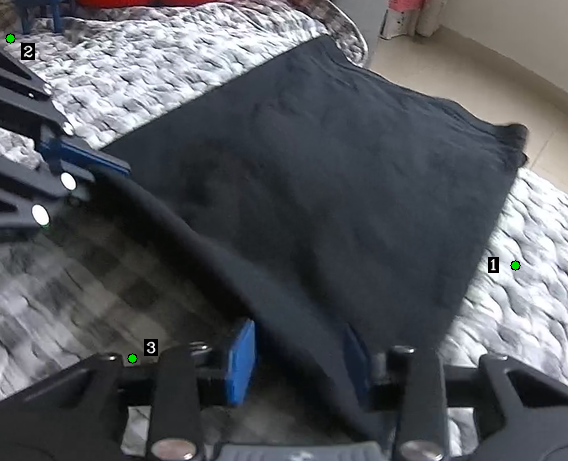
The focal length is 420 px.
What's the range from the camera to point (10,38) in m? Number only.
0.453
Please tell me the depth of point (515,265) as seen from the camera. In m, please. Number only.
0.263
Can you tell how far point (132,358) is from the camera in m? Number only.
0.185
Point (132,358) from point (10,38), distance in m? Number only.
0.525
